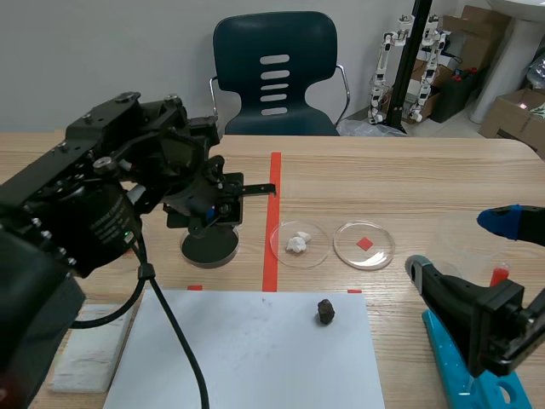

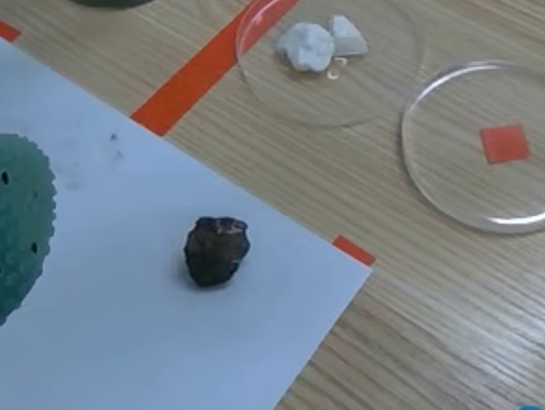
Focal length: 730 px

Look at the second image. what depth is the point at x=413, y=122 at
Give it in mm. 337mm
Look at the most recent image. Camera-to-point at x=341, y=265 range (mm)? 308mm
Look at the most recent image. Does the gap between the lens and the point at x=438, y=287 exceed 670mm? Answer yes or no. No
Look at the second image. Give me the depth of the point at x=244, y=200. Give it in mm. 328mm
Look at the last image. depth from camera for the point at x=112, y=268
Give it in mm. 319mm
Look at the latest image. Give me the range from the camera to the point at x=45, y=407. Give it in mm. 295mm
